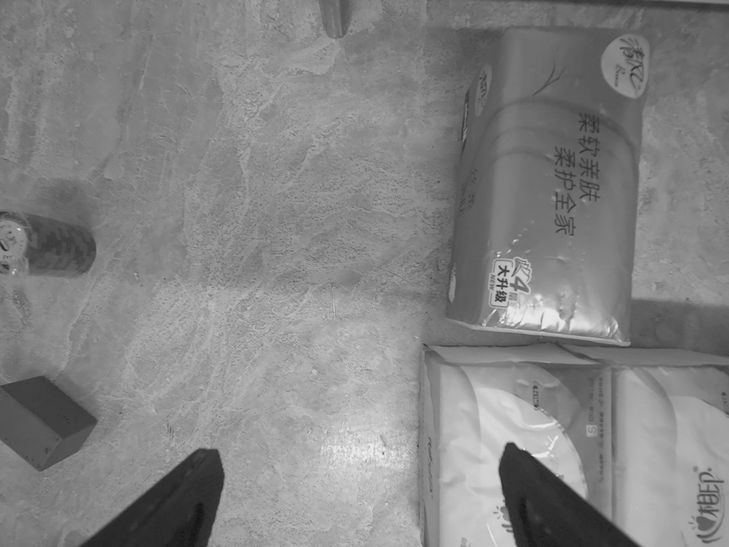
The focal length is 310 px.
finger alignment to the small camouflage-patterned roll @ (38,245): 210 millimetres to the left, then 20 millimetres up.
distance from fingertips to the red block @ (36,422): 254 millimetres.
